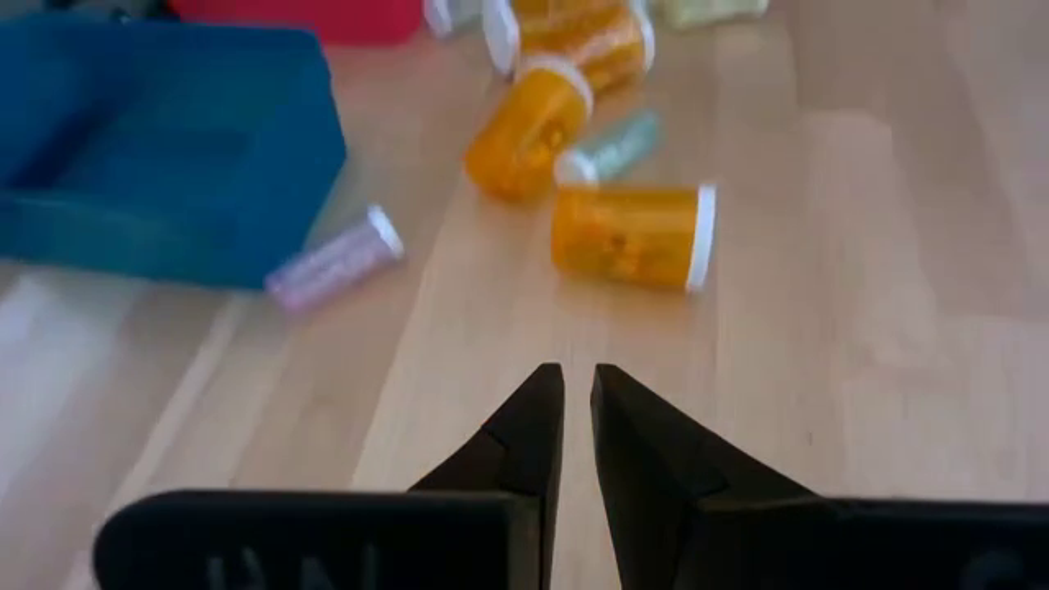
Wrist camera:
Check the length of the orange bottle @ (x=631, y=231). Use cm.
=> 7.0 cm
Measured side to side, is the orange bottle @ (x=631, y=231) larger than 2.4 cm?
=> yes
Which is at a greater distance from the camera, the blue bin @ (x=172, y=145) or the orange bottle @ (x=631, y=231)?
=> the blue bin
